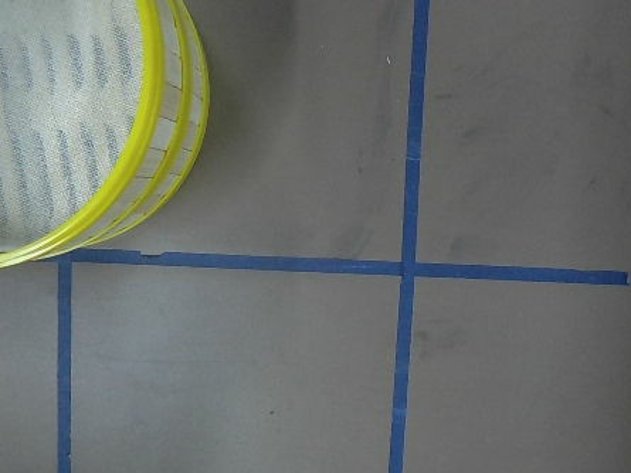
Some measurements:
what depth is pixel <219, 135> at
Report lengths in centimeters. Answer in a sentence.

It's about 46.0 centimeters away.

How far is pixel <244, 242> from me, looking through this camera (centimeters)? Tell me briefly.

46.4 centimeters from the camera.

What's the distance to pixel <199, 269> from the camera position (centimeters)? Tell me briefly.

46.7 centimeters, roughly.

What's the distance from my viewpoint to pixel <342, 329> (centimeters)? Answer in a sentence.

Its depth is about 46.5 centimeters.

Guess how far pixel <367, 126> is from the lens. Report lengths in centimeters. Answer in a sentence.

The depth is 45.4 centimeters.

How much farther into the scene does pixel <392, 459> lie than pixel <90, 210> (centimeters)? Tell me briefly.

Just about 13.9 centimeters.

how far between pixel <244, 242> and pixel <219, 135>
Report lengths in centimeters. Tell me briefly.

About 7.7 centimeters.

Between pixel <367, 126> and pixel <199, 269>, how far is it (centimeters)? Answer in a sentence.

That's roughly 15.5 centimeters.

